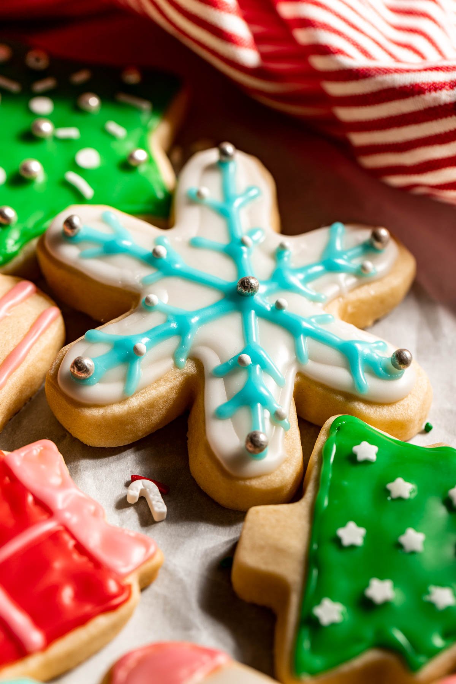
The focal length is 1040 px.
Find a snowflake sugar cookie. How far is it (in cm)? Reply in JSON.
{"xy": [228, 329], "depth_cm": 23.1}
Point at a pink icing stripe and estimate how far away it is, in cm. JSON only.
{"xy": [78, 508], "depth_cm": 21.0}
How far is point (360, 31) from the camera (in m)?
0.26
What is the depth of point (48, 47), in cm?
28.4
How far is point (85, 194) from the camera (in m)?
0.26
